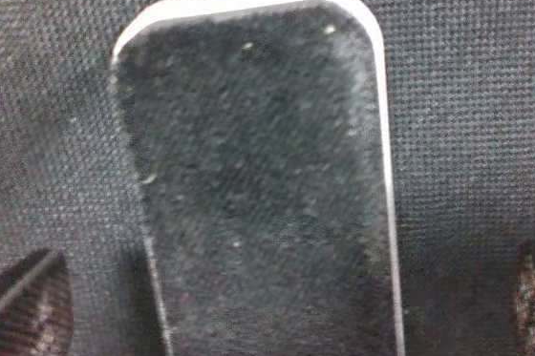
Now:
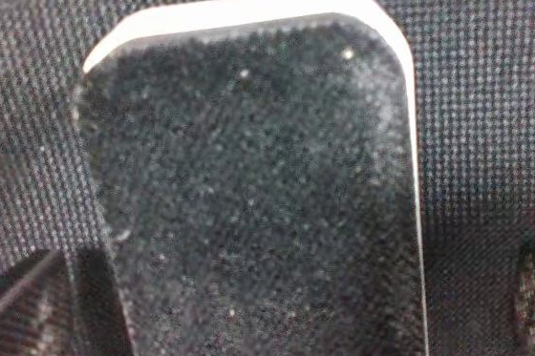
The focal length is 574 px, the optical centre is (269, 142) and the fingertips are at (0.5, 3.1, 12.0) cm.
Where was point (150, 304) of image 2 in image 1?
[169, 238]
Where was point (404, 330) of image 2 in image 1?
[376, 257]
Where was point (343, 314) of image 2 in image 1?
[326, 244]
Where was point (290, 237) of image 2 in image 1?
[284, 180]
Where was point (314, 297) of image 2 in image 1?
[303, 230]
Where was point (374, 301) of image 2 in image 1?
[352, 232]
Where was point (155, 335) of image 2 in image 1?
[173, 264]
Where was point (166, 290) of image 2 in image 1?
[183, 225]
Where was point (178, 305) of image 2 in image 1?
[192, 238]
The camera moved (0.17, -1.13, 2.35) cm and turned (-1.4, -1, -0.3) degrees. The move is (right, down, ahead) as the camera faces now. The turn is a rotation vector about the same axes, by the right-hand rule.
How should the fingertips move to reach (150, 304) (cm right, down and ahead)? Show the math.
In image 1: (169, 238)
Lens distortion: small
Without the rotation = (169, 238) rotated by (1.4, 1, 0.3) degrees = (179, 223)
Parallax in y = 223 - 304 = -81 px
Pixels from centre = 223 - 142 = 81 px
Depth = (focal length * move down - pixels from centre * move ahead) / parallax = (574 * (-1.13) - 81 * 2.35) / (-81) = (-648.62 - 190.35) / (-81) = -838.97 / (-81) = 10.4 cm
Right of the camera = (x - centre x) * depth / focal length = (150 - 269) * 10.4 / 574 = -2.2 cm
Down from the camera = (y - centre y) * depth / focal length = (304 - 142) * 10.4 / 574 = 2.9 cm
Offset = (right, down, depth) - fingertips = (-2.2, 2.9, 10.4) - (0.5, 3.1, 12.0) = (-2.7, -0.2, -1.6) cm
Between the fingers? maybe
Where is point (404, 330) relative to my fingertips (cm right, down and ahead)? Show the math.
In image 1: (376, 257)
Lens distortion: small
Without the rotation = (376, 257) rotated by (1.4, 1, 0.3) degrees = (385, 243)
Parallax in y = 243 - 330 = -87 px
Pixels from centre = 243 - 142 = 101 px
Depth = (focal length * move down - pixels from centre * move ahead) / parallax = (574 * (-1.13) - 101 * 2.35) / (-87) = (-648.62 - 237.35) / (-87) = -885.97 / (-87) = 10.2 cm
Right of the camera = (x - centre x) * depth / focal length = (404 - 269) * 10.2 / 574 = 2.4 cm
Down from the camera = (y - centre y) * depth / focal length = (330 - 142) * 10.2 / 574 = 3.3 cm
Offset = (right, down, depth) - fingertips = (2.4, 3.3, 10.2) - (0.5, 3.1, 12.0) = (1.9, 0.2, -1.8) cm
Between the fingers? yes
